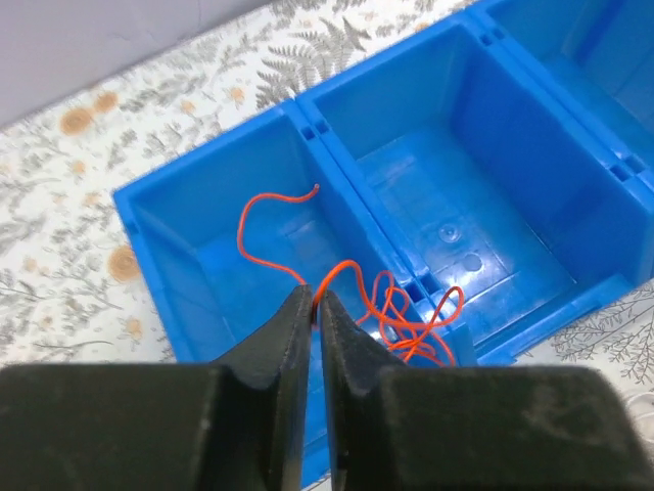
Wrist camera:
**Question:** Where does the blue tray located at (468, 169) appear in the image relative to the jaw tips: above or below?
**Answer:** In the image, the blue tray located at (468, 169) is above the jaw tips.

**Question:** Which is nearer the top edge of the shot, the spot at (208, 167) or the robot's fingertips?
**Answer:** The spot at (208, 167) is nearer the top of the shot than the robot's fingertips.

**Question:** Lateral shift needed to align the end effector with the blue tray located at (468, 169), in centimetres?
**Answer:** Should be 14.3 cm right.

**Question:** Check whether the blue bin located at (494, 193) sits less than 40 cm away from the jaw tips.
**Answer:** Yes

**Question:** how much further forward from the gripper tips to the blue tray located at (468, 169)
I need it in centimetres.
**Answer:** 22.1 cm forward.

